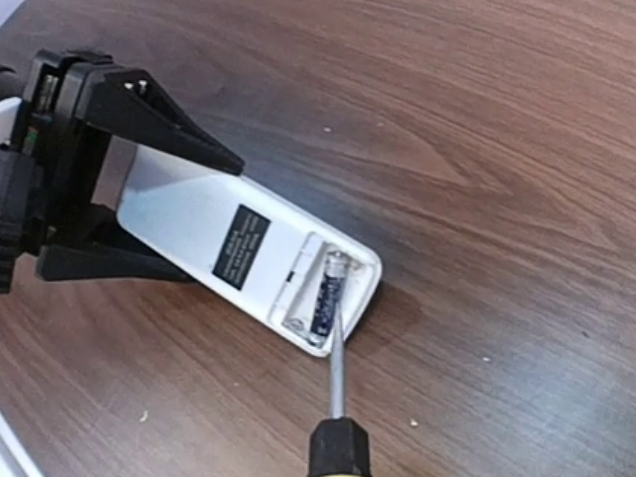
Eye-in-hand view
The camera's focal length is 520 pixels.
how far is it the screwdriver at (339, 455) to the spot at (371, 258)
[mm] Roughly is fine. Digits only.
126
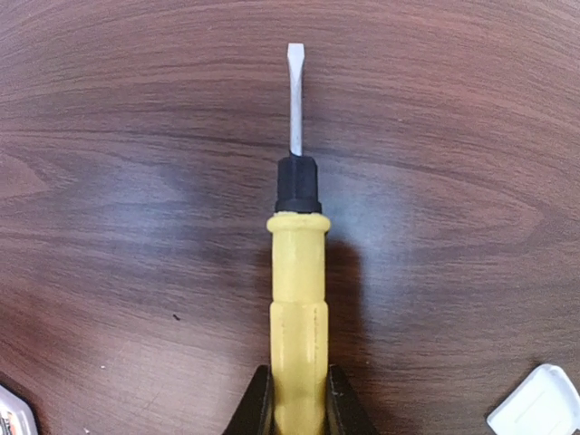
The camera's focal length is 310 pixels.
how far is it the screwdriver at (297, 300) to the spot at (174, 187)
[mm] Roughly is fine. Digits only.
66
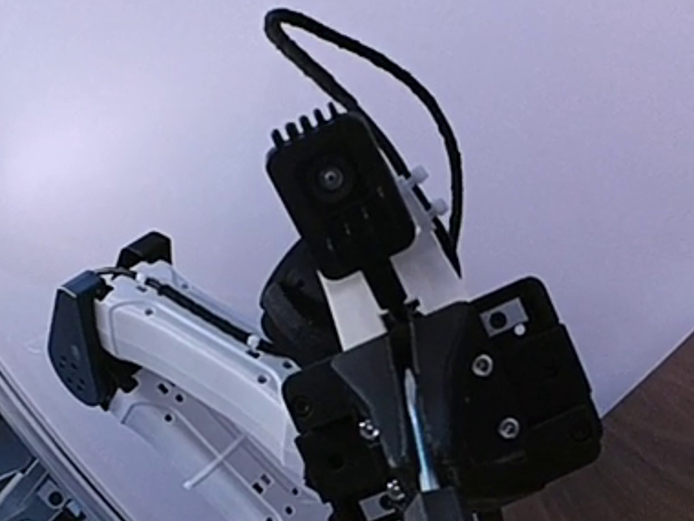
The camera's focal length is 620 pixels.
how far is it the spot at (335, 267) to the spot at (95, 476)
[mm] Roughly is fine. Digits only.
638
